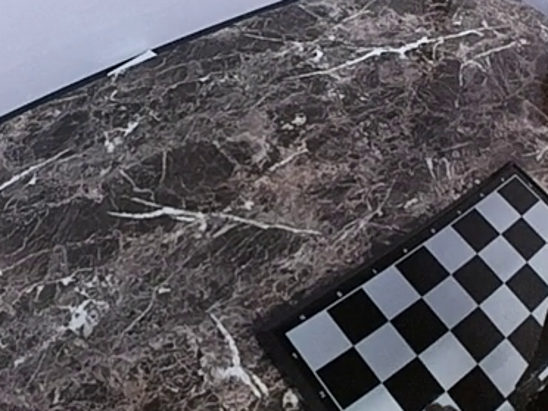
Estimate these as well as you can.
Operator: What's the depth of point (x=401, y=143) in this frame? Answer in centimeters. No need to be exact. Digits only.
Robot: 46
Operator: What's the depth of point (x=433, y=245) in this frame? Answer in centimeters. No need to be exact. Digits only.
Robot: 38
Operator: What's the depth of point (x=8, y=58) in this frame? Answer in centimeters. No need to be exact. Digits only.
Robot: 45
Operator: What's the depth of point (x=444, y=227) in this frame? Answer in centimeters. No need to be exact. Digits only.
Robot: 39
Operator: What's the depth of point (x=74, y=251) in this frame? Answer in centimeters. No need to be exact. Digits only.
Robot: 38
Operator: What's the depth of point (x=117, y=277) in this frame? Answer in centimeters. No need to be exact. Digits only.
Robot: 37
